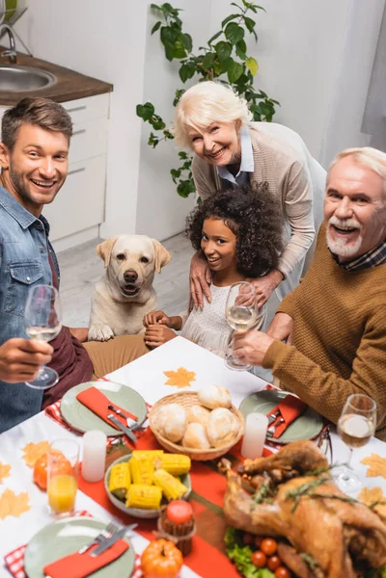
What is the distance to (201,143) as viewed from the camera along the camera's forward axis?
8.41ft

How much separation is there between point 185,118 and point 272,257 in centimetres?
62

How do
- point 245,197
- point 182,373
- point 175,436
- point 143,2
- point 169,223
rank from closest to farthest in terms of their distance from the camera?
point 175,436
point 182,373
point 245,197
point 143,2
point 169,223

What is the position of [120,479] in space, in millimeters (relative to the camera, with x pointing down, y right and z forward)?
(403, -154, 1427)

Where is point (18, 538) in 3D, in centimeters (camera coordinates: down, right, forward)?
(50, -35, 135)

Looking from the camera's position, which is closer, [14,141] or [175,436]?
[175,436]

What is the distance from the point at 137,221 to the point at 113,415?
276 cm

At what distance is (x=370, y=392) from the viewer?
5.63 ft

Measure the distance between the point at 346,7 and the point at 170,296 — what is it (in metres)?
1.91

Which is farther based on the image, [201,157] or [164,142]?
[164,142]

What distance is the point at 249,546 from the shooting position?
1.34 meters

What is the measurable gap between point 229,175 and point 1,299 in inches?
44.8

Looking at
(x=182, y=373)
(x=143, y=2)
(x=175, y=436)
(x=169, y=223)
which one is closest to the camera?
(x=175, y=436)

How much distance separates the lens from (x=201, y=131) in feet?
8.27

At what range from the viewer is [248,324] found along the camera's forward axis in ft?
6.05

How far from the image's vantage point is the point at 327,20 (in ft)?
12.6

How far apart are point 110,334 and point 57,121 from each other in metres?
0.97

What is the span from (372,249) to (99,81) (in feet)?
8.88

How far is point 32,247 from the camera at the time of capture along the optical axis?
1971 mm

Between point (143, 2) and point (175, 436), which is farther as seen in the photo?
point (143, 2)

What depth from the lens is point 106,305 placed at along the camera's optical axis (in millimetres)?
2771

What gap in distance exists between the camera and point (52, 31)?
163 inches

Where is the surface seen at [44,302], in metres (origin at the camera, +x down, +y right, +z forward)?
(0.03, -0.34, 1.54)
